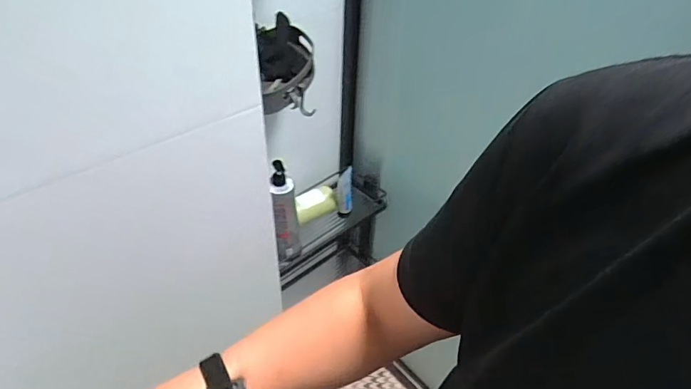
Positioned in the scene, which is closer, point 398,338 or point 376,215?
point 398,338

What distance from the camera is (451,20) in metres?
0.66

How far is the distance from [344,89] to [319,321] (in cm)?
110.3

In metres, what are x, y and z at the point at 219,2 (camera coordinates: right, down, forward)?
(-0.166, -0.252, 0.612)

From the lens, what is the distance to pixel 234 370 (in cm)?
42.5

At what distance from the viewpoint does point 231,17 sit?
24.74 inches

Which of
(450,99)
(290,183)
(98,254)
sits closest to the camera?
(98,254)

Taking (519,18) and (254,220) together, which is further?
(254,220)

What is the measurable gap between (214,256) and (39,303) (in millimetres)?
273

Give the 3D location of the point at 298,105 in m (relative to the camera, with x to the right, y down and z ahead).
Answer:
(-0.083, -0.155, 0.815)

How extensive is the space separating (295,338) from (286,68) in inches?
23.26

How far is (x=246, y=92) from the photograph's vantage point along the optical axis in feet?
2.31

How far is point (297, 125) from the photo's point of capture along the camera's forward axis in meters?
1.54

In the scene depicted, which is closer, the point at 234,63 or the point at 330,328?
the point at 330,328

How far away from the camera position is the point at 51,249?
697mm

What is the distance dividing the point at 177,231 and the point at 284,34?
463mm

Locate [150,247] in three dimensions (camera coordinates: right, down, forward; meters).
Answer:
(-0.327, 0.089, 0.783)

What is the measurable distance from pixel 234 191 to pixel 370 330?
0.45 metres

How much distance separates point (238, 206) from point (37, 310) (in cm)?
33.9

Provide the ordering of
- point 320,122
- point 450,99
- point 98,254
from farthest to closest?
point 320,122, point 450,99, point 98,254

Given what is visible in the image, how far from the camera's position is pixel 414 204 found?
1017 mm

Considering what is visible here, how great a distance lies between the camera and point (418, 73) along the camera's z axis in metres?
0.75

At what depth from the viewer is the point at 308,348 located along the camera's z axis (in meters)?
0.43
